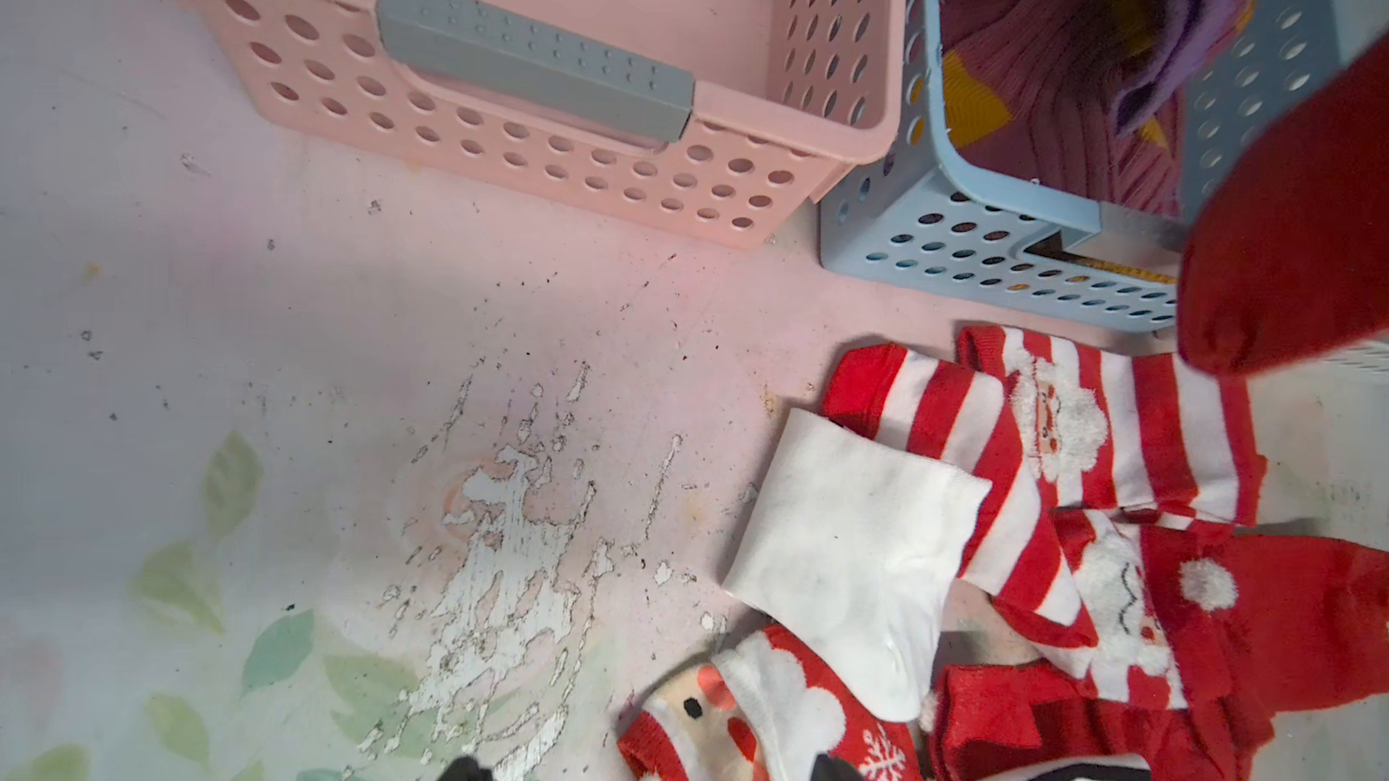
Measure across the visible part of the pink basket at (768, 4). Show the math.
Physical size ≈ 20.5 cm
Opposite edges: (243, 81), (898, 81)
Size in the image = 898 - 243 = 655 px
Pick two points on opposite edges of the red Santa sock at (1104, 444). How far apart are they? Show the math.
Physical size ≈ 7.4 cm
Opposite edges: (1094, 507), (1119, 356)
Size in the image = √((1119 - 1094)² + (507 - 356)²) = 153 px
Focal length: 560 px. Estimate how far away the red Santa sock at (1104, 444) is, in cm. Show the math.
Depth = focal length × physical size / size in the image = 560 × 7.4 / 153 = 27.1 cm
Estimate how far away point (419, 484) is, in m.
0.20
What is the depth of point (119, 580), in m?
0.17
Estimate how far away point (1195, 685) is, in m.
0.25
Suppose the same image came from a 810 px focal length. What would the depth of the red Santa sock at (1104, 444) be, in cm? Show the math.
Depth = focal length × physical size / size in the image = 810 × 7.4 / 153 = 39.2 cm
